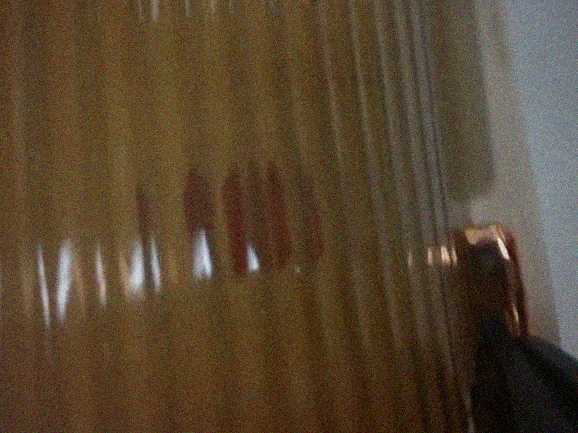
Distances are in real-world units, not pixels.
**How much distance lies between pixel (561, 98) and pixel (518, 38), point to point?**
Close to 3.7 cm.

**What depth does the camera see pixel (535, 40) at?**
Depth: 27.3 cm.

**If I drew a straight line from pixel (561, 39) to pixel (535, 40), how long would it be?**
Just about 1.1 cm.

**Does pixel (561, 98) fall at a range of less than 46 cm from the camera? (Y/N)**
Y

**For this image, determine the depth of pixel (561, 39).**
Depth: 26.9 cm.

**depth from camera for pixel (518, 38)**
Maybe 27.5 cm.

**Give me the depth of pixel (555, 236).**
25.9 cm or so.

